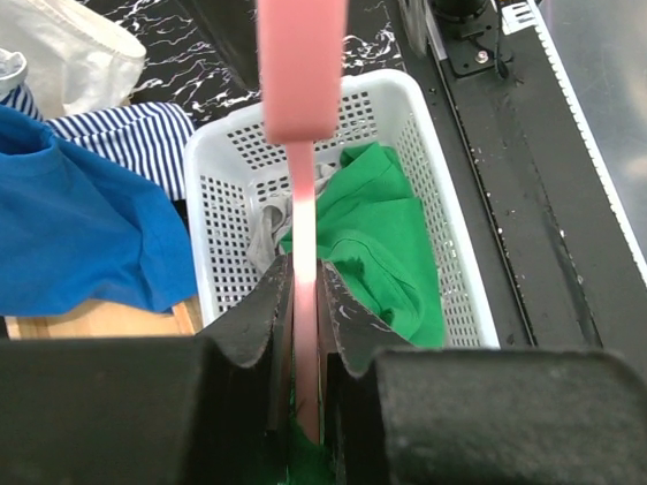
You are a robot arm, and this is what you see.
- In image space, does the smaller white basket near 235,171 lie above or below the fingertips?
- above
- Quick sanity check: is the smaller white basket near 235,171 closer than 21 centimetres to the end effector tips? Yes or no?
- no
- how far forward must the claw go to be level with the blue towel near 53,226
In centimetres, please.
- 19.3 centimetres
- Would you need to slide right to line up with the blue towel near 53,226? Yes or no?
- no
